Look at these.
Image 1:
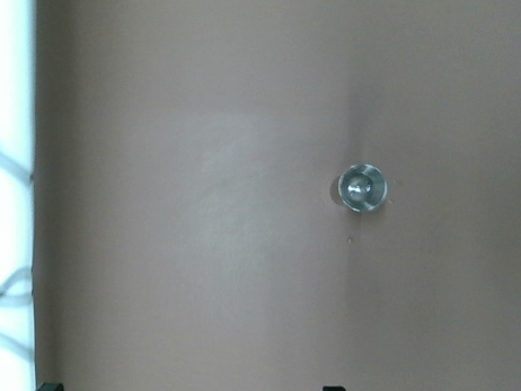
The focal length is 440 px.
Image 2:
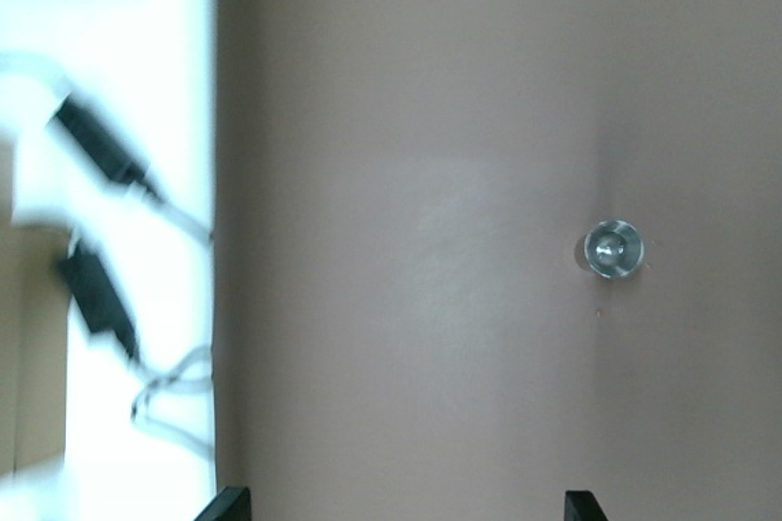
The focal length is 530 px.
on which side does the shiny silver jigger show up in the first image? right
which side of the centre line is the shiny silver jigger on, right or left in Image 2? right
